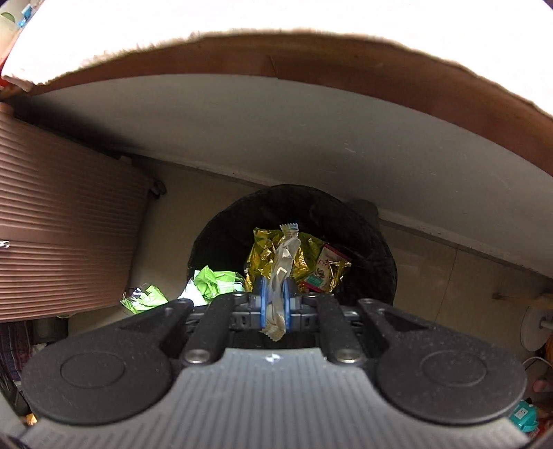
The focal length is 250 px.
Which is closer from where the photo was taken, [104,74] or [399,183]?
[104,74]

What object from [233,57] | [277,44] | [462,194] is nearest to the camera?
[277,44]

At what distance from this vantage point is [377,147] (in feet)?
0.889

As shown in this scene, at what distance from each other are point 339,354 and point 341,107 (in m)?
0.211

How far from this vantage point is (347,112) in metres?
0.219

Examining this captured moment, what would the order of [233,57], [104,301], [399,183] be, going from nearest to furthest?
[233,57]
[399,183]
[104,301]

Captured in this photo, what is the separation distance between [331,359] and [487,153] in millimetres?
241

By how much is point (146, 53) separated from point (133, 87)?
0.654 feet

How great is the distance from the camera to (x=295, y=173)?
50.1 centimetres

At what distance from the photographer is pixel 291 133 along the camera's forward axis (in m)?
0.314

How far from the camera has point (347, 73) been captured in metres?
0.119

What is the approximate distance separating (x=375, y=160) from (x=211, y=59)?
24.4 cm

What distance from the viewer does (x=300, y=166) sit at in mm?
451

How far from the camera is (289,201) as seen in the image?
0.370 meters

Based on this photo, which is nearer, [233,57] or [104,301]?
[233,57]

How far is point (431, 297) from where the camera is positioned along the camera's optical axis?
0.595 metres

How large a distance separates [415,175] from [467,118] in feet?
0.671

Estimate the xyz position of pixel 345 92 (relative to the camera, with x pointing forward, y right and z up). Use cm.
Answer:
(18.6, 5.8, 10.4)

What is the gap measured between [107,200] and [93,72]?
576mm

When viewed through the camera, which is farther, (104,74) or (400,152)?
(400,152)

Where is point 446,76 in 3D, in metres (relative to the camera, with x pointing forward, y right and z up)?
(0.083, 0.077, 0.064)

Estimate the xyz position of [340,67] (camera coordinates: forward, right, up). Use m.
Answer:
(0.114, 0.034, 0.079)

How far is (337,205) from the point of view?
12.96 inches
